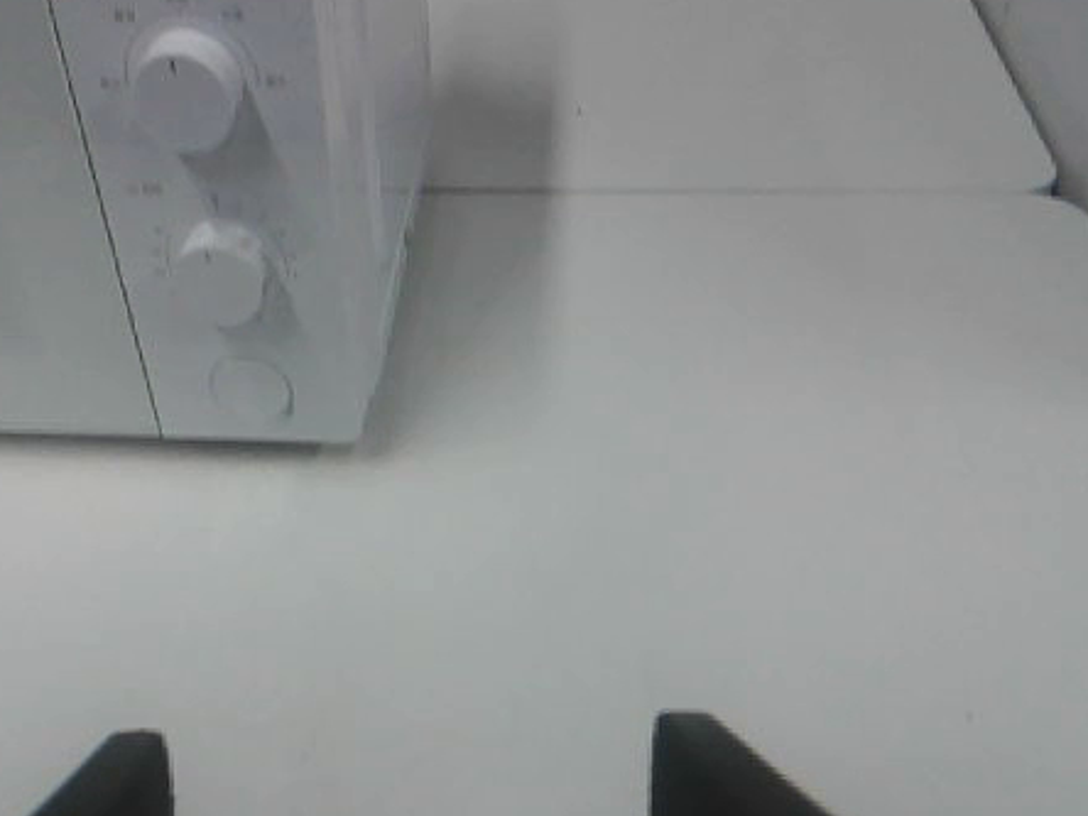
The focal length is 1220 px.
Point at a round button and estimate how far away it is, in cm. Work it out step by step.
Location: (185, 72)
Endpoints: (131, 89), (243, 89)
Span in the image = 243 - 131 = 112 px
Actual span: about 3.7 cm
Depth = focal length * actual span / span in the image = 1220 * 3.7 / 112 = 40.3 cm
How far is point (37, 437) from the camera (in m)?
0.57
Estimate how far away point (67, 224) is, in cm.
47.0
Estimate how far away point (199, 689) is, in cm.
45.9
